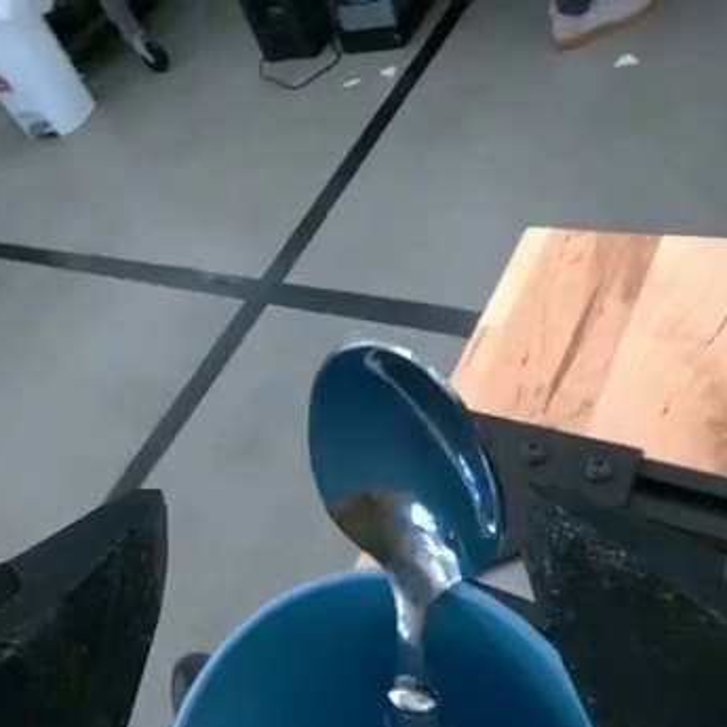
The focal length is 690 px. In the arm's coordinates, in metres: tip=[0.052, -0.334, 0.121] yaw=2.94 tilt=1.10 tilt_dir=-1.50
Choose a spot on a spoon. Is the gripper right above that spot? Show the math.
Spoon: pixel (403, 456)
Spot straight below the gripper: (396, 546)
Gap right in the picture ≈ 0.006 m
Gap up in the picture ≈ 0.011 m
Picture right, in the arm's axes = (cos(yaw), sin(yaw)) = (cos(2.94), sin(2.94)) = (-0.980, 0.200)
Picture up, in the arm's axes = (-sin(yaw), cos(yaw)) = (-0.200, -0.980)
Move = gap right × picture right + gap up × picture up = 0.006 × (-0.980, 0.200) + 0.011 × (-0.200, -0.980) = (-0.008, -0.010) m
New position = tip + move = (0.052, -0.334) + (-0.008, -0.010) = (0.044, -0.344) m
Distance to move = √((-0.008)² + (-0.010)²) = 0.013 m
Lined up (within 0.02 m)? 0.013 < 0.02, so yes
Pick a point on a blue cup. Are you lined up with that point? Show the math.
Blue cup: pixel (315, 675)
Spot straight below the gripper: (396, 546)
Gap right in the picture ≈ -0.029 m
Gap up in the picture ≈ -0.012 m
Picture right, in the arm's axes = (cos(yaw), sin(yaw)) = (cos(2.94), sin(2.94)) = (-0.980, 0.200)
Picture up, in the arm's axes = (-sin(yaw), cos(yaw)) = (-0.200, -0.980)
Move = gap right × picture right + gap up × picture up = -0.029 × (-0.980, 0.200) + (-0.012) × (-0.200, -0.980) = (0.031, 0.006) m
New position = tip + move = (0.052, -0.334) + (0.031, 0.006) = (0.083, -0.328) m
Distance to move = √(0.031² + 0.006²) = 0.032 m
Lined up (within 0.02 m)? 0.032 ≥ 0.02, so no
